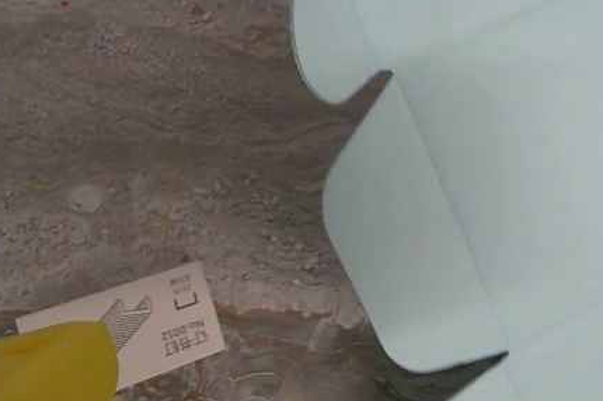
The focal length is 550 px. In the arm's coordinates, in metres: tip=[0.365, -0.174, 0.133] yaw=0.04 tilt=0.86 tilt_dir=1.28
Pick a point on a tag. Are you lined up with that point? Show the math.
Tag: pixel (146, 323)
Where the gripper would land, going straight down: (263, 352)
Gap right in the image ≈ -0.041 m
Gap up in the image ≈ 0.008 m
Image right, in the arm's axes = (cos(yaw), sin(yaw)) = (cos(0.04), sin(0.04)) = (0.999, 0.040)
Image up, in the arm's axes = (-sin(yaw), cos(yaw)) = (-0.040, 0.999)
Move = gap right · image right + gap up · image up = -0.041 · (0.999, 0.040) + 0.008 · (-0.040, 0.999) = (-0.041, 0.006) m
Target = tip + move = (0.365, -0.174) + (-0.041, 0.006) = (0.324, -0.168) m
Distance to move = √((-0.041)² + 0.006²) = 0.041 m
Lined up (within 0.02 m)? 0.041 ≥ 0.02, so no
